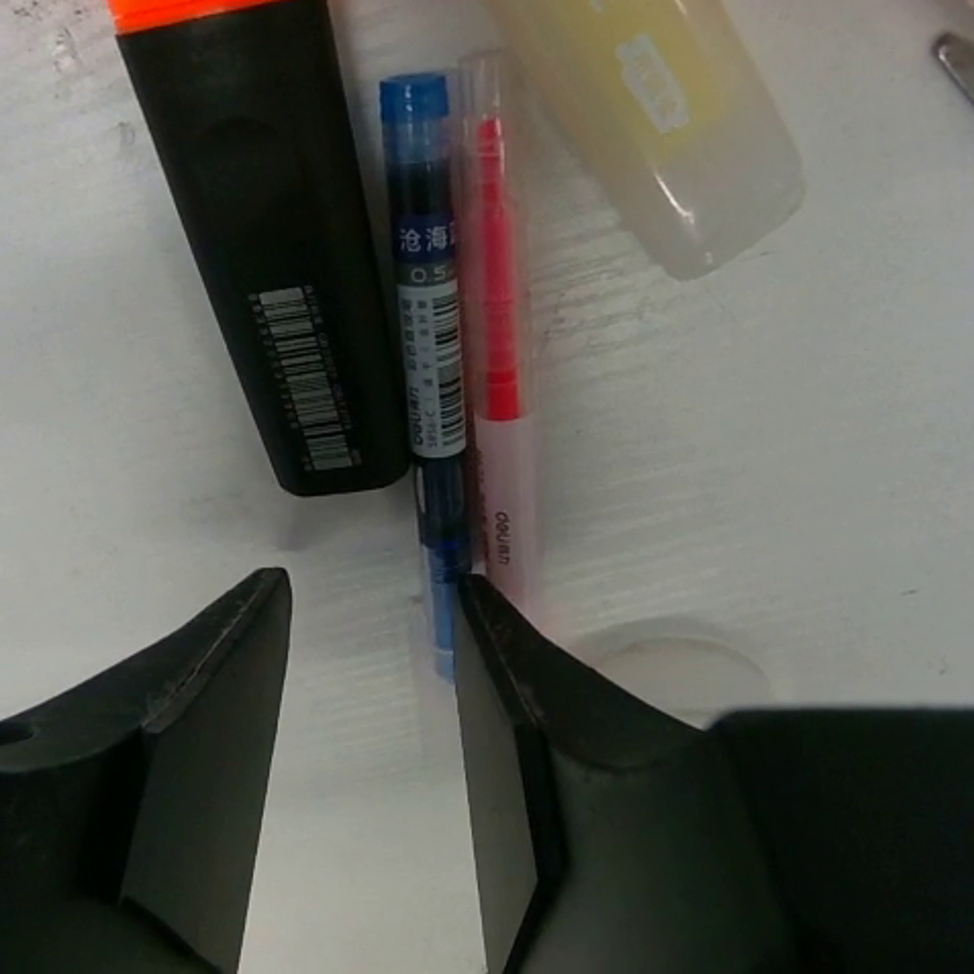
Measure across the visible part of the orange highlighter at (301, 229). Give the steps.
Real span ~ 2.5 cm
Edge pixels: (192, 251), (366, 216)
Span in the image = sqrt((366 - 192)**2 + (251 - 216)**2) = 177 px
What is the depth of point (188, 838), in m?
0.081
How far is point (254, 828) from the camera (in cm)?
11.8
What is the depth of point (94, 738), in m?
0.072
